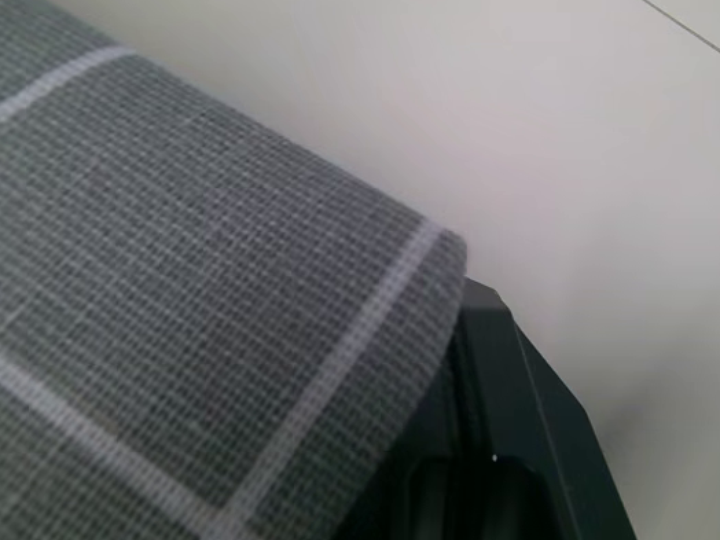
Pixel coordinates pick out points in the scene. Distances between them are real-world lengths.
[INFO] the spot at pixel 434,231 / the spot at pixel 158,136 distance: 1.4 inches
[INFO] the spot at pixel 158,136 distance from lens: 2.7 inches
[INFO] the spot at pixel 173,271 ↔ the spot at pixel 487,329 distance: 1.5 inches
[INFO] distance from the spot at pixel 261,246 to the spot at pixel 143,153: 0.8 inches
